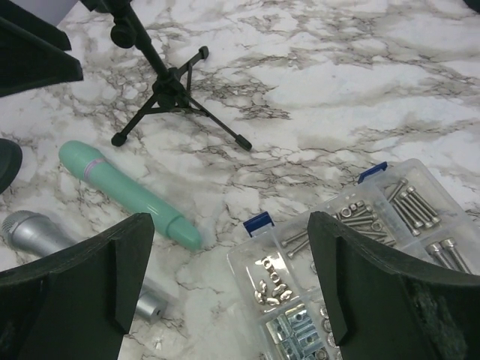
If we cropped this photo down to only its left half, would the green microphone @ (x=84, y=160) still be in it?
yes

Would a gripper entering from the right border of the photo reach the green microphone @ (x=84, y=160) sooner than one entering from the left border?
no

